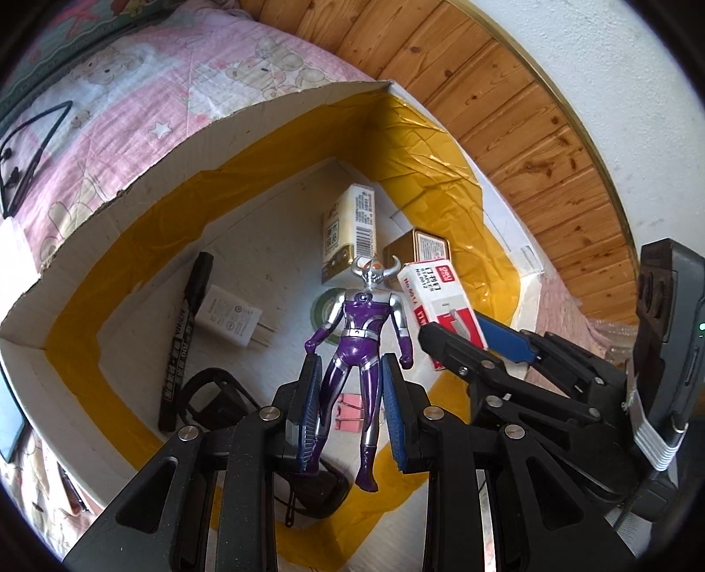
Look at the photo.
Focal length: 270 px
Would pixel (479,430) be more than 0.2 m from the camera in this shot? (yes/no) No
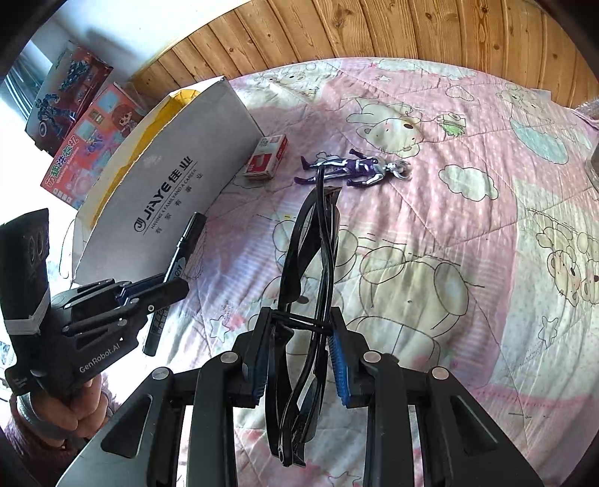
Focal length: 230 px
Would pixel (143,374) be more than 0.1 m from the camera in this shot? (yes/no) Yes
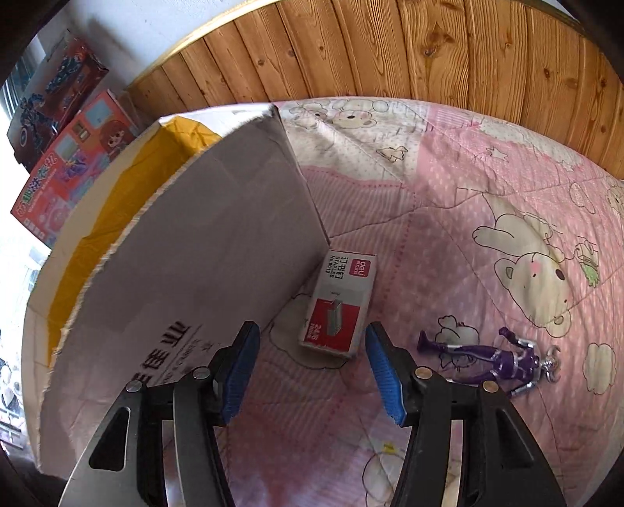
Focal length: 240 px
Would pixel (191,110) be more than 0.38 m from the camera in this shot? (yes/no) Yes
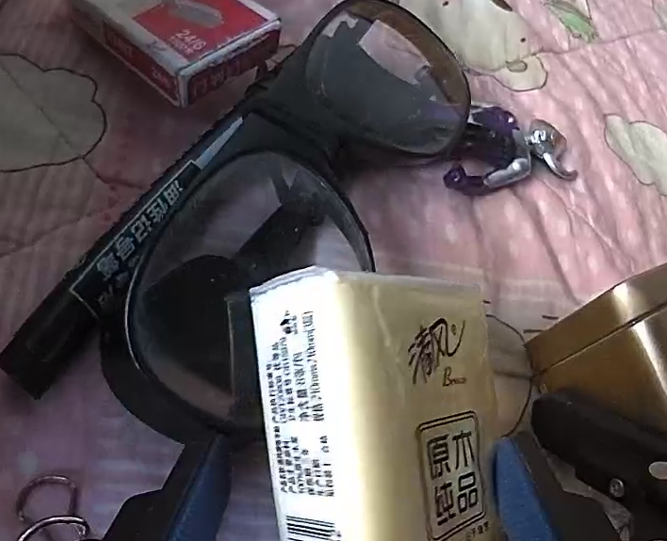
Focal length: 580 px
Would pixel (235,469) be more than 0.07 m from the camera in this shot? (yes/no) Yes
